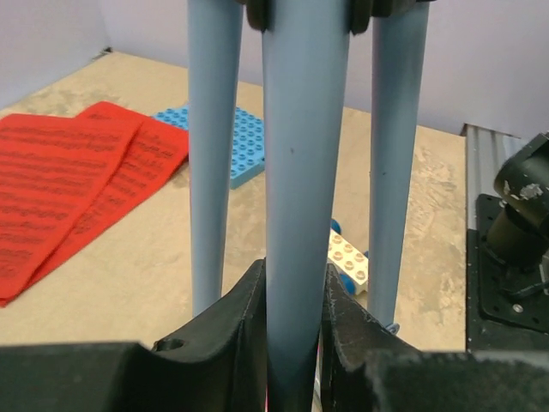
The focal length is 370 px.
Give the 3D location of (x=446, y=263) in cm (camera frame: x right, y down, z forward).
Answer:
(20.2, 6.8, 41.3)

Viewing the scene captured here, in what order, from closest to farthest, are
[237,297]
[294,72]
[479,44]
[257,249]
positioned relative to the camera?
[294,72] < [237,297] < [257,249] < [479,44]

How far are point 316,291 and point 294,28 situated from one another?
0.189ft

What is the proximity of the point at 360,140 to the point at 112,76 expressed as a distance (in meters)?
0.462

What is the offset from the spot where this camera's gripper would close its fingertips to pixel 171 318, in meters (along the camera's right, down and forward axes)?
(-0.104, 0.081, 0.212)

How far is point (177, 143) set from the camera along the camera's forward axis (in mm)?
524

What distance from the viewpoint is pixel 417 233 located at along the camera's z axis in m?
0.448

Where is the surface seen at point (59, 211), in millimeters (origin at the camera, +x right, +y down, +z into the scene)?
(-247, 7, 452)

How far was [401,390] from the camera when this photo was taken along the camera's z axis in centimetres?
2.9

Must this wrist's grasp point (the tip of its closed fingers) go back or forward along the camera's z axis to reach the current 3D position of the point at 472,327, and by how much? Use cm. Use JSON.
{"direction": "forward", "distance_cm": 20.4}

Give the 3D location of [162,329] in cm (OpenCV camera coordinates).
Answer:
(-10.3, 11.4, 35.2)

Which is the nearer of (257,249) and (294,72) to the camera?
(294,72)

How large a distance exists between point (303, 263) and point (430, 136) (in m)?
0.598

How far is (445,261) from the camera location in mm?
416

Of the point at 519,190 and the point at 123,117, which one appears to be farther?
the point at 123,117

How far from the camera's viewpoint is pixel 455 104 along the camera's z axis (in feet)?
1.984

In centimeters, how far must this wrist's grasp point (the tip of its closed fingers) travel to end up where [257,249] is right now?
27.6

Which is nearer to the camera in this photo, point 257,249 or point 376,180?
point 376,180

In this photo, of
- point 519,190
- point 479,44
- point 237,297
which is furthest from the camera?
point 479,44

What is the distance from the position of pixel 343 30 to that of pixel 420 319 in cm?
35.9

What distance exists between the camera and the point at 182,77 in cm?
71.1

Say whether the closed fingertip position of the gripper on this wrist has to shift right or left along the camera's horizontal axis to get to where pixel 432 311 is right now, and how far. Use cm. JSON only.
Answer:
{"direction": "right", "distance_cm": 15.8}

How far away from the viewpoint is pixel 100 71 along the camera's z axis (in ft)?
2.333

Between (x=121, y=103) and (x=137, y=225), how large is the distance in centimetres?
28.3

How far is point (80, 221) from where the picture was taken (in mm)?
443

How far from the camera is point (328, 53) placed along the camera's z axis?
0.065m

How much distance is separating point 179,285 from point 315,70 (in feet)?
1.157
